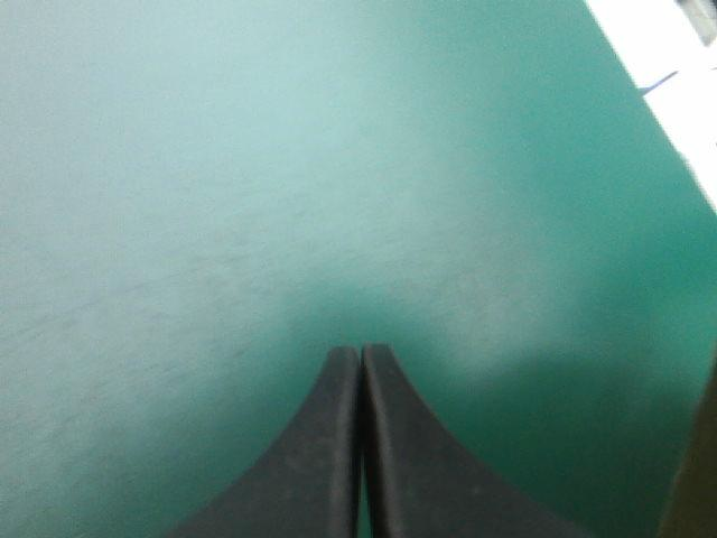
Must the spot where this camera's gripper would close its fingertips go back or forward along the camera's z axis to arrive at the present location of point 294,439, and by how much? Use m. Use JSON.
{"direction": "back", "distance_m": 0.039}

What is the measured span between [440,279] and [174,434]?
22.2cm

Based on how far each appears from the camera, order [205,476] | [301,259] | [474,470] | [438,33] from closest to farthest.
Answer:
[474,470] < [205,476] < [301,259] < [438,33]

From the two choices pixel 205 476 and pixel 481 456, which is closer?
pixel 205 476

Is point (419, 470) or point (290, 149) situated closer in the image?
point (419, 470)

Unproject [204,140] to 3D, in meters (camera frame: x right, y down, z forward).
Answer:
(-0.100, -0.068, 0.372)

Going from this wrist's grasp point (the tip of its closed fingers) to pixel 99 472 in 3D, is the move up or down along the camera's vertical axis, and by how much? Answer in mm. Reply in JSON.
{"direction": "down", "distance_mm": 78}

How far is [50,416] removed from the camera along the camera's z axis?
264mm

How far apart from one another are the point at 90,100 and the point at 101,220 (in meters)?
0.082

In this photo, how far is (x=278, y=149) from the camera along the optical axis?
1.318 ft

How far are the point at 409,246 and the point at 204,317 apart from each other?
171mm

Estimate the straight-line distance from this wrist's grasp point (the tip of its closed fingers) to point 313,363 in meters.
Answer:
0.229

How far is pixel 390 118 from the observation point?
1.574ft

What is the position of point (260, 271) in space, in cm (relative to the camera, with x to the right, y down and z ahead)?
(-5.9, 1.9, 35.2)

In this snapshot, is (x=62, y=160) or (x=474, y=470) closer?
(x=474, y=470)

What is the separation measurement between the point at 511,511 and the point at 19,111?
1.139 feet

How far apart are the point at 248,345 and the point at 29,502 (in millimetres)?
126

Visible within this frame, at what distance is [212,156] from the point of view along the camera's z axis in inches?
14.58

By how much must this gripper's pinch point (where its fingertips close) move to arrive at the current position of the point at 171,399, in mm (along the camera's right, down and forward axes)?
(-98, 52, 174)

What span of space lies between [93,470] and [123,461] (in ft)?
0.044

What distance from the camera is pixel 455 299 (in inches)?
16.72

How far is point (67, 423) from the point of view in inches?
10.50

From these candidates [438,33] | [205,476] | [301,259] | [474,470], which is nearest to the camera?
[474,470]

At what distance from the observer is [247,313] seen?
335 millimetres

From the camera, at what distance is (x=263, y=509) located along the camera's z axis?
6.4cm

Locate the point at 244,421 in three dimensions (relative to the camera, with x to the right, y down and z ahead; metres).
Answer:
(-0.060, 0.100, 0.307)

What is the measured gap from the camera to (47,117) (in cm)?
32.6
